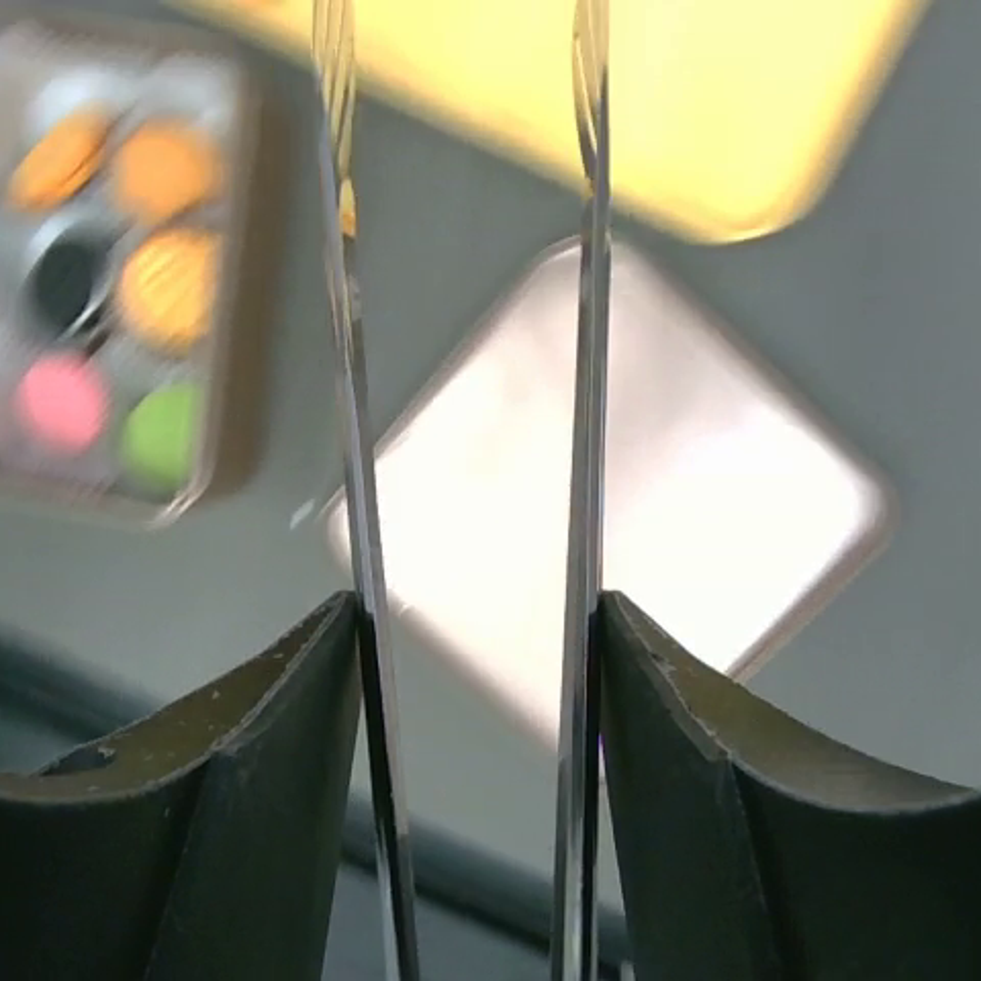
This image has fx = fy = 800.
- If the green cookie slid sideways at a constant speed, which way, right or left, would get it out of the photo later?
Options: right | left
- right
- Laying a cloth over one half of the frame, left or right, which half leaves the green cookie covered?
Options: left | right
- left
